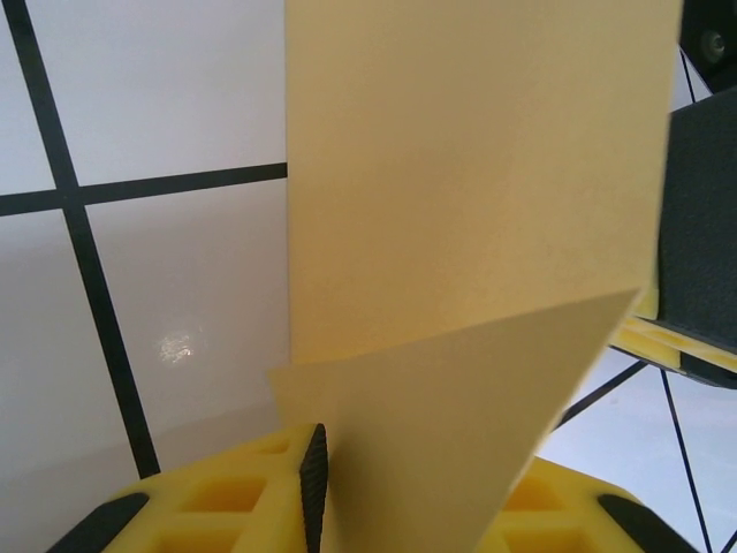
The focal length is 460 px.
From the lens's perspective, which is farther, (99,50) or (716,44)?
(716,44)

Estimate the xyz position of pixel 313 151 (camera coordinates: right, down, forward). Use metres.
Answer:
(-0.014, -0.033, 0.119)

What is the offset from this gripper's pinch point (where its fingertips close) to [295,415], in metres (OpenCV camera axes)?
(-0.019, -0.001, 0.017)

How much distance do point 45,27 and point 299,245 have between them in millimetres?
70

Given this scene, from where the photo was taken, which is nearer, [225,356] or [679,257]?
[679,257]

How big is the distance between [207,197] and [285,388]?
4.9 cm

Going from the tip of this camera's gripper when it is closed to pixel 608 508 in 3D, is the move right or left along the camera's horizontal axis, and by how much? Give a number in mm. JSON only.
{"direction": "right", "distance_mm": 31}

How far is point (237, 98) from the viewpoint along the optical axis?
0.113 m

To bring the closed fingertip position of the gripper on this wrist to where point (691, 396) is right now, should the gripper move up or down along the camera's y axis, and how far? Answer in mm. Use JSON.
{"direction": "down", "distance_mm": 21}

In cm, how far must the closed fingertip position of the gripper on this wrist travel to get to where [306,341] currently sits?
3.3

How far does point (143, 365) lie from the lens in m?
0.095

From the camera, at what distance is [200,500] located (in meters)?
0.068

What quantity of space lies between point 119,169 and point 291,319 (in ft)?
0.167

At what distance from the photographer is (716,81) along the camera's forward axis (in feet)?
0.475

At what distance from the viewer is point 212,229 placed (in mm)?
106

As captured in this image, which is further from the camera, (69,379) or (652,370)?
(652,370)

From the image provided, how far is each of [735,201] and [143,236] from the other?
0.113 m

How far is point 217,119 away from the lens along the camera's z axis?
109 millimetres

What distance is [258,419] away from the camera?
10.6cm

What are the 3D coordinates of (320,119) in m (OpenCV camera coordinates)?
(-0.012, -0.042, 0.121)

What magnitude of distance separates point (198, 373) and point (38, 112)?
0.062 metres

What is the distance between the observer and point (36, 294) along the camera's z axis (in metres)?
0.087

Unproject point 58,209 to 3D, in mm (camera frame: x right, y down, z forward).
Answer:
(-62, -14, 90)

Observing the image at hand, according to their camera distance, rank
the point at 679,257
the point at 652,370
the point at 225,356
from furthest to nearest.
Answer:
the point at 652,370, the point at 225,356, the point at 679,257

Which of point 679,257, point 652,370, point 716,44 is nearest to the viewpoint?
point 679,257

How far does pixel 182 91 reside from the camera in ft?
0.347
